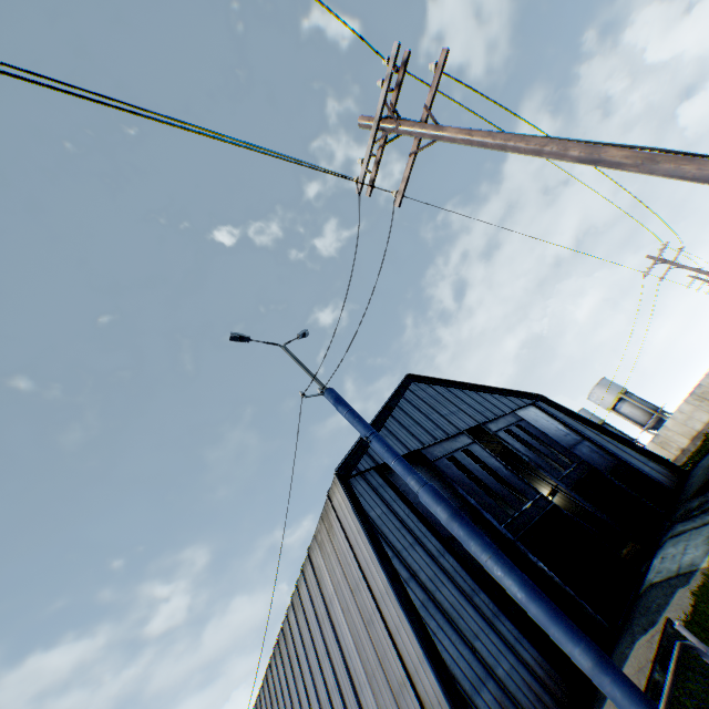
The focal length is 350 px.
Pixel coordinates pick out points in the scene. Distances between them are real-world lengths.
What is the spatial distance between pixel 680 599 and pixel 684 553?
4.37m

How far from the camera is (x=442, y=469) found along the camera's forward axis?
62.2 feet

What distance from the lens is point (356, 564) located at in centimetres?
1451

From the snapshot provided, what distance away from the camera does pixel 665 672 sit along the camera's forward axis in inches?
360

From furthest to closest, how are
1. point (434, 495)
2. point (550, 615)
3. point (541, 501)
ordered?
point (541, 501), point (434, 495), point (550, 615)

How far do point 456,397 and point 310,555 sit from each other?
15226 millimetres

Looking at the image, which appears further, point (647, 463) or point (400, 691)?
point (647, 463)

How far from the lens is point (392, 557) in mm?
13711

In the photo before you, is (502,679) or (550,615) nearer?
(550,615)

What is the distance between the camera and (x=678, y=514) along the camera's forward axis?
19422 mm

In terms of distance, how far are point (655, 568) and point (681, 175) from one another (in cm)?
1913

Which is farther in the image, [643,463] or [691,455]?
[691,455]

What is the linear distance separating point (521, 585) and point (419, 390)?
2231 cm

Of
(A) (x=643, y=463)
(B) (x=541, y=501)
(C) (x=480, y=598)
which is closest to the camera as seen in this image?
(C) (x=480, y=598)

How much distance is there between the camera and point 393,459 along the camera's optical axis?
19.0 ft

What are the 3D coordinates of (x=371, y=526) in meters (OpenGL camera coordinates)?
(0.71, -7.08, -14.57)

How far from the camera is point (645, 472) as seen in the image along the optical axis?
25.1m

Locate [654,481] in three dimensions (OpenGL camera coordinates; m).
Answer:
(20.31, -8.60, -24.03)

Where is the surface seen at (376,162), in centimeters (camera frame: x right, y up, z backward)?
(41, 367, -677)

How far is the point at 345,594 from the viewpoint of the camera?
15.2 meters

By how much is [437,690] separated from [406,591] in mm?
2707

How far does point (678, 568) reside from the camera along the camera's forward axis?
14273 mm

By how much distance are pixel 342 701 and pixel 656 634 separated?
1219 cm
